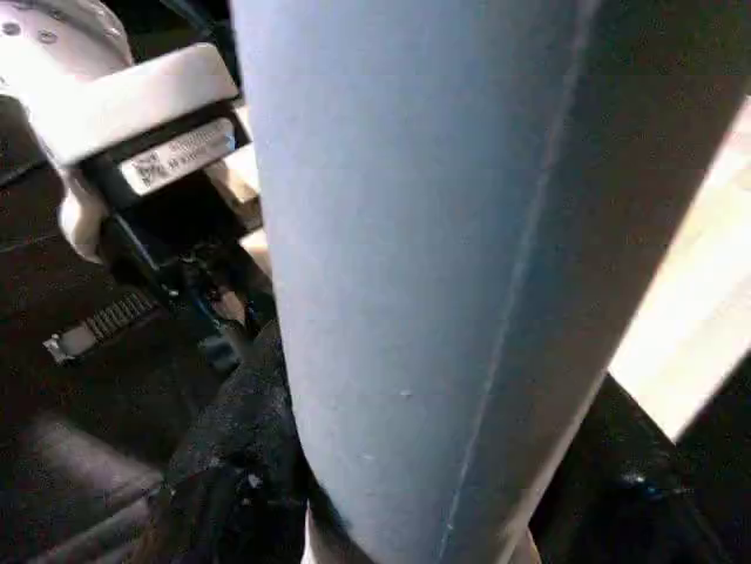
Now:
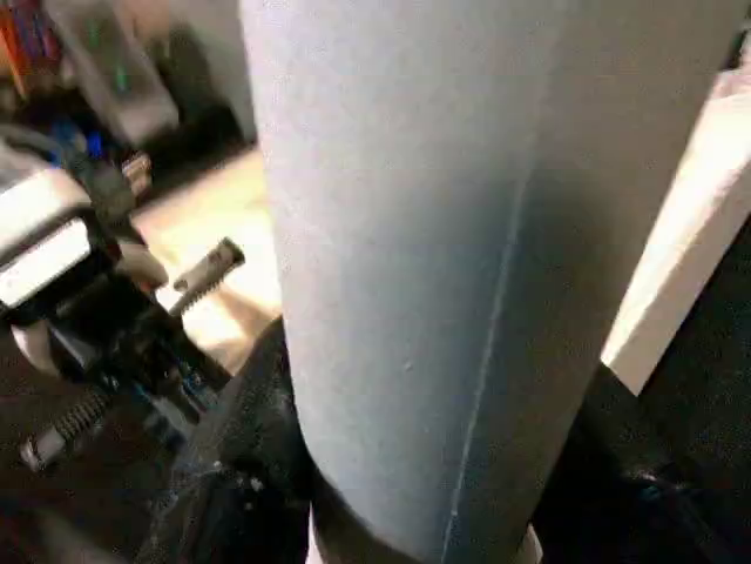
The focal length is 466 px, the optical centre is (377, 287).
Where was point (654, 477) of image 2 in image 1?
on the gripper
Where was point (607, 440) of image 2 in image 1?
on the gripper
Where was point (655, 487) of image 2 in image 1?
on the gripper
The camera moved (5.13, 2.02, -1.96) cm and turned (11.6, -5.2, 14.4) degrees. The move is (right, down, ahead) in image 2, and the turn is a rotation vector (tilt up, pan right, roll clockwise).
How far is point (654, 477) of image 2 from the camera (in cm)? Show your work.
Same point in image 1: it moves with the camera, so can't triangulate
Depth by eye ≈ 6.4 cm
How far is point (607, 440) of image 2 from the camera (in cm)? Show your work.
Same point in image 1: it moves with the camera, so can't triangulate
Depth by eye ≈ 7.0 cm
